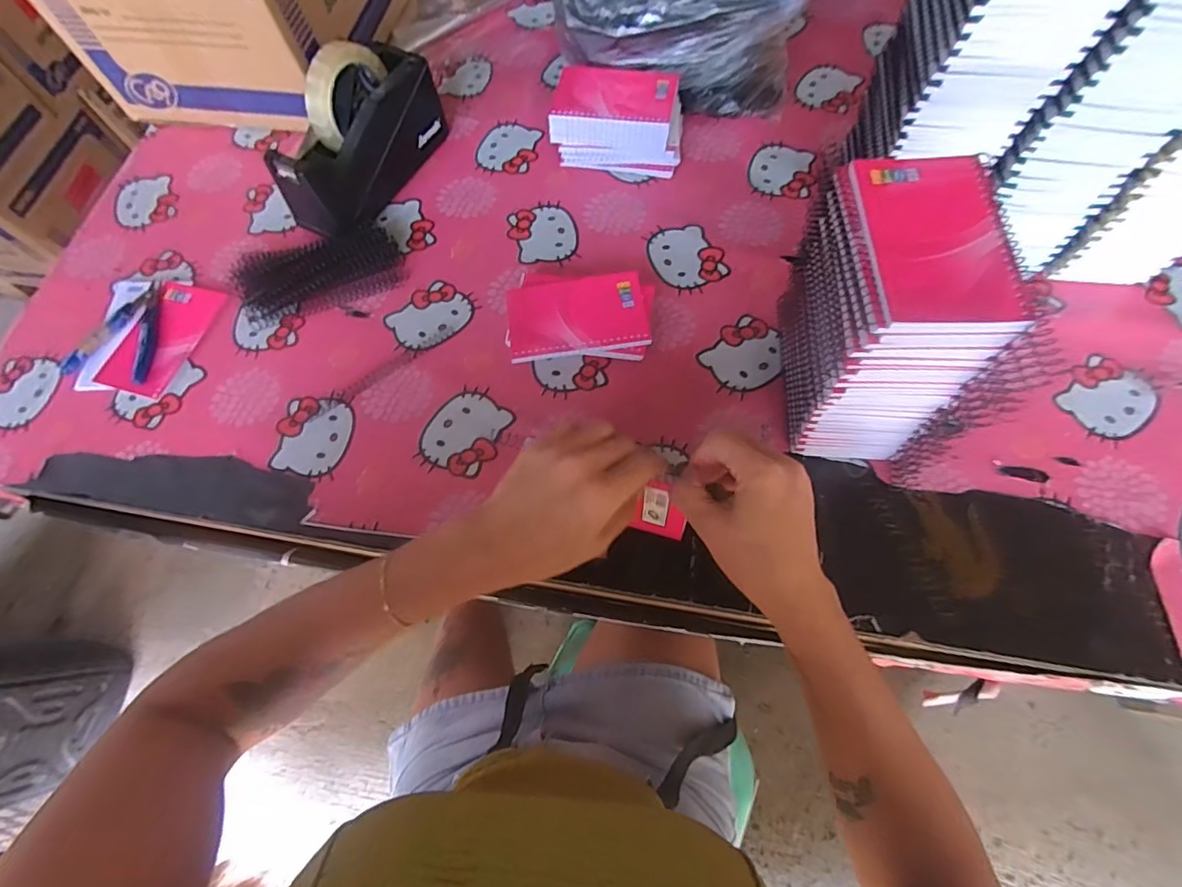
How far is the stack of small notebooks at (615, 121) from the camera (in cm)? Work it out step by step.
Opposite edges: (547, 121), (682, 121)
Real size ~ 15.0 cm
Size in the image = 682 - 547 = 135 px
Focal length ~ 540 px
Distance from the camera = focal length * real size / size in the image = 540 * 15.0 / 135 = 60.0 cm
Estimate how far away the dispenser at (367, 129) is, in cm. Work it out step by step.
Opposite edges: (421, 55), (296, 223)
Real size ~ 22.0 cm
Size in the image = sqrt((421 - 296)**2 + (223 - 55)**2) = 209 px
Distance from the camera = focal length * real size / size in the image = 540 * 22.0 / 209 = 56.8 cm
